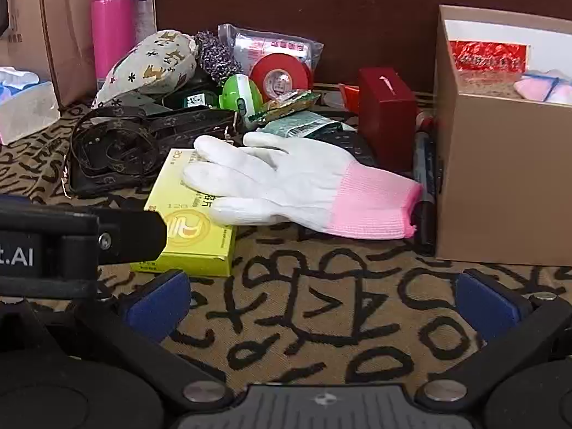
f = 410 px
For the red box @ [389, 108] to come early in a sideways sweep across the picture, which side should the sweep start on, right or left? Right
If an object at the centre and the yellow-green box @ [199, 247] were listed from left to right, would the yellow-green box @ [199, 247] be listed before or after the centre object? Before
